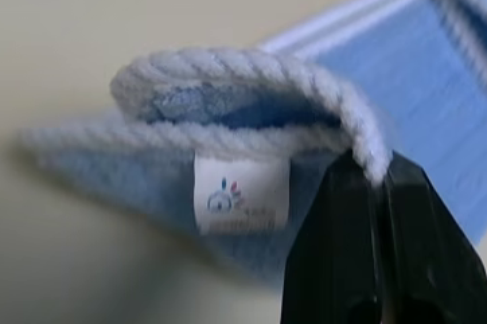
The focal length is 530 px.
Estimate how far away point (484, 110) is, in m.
0.255
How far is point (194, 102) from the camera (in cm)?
12.5
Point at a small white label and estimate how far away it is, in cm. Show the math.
Pixel: (242, 194)
Endpoints: (194, 195), (288, 198)
Apparent size = √((288 − 194)² + (198 − 195)²) = 94 px
Actual size ≈ 2.2 cm
Distance = focal length × actual size / apparent size = 530 × 2.2 / 94 = 12.4 cm
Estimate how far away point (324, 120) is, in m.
0.126
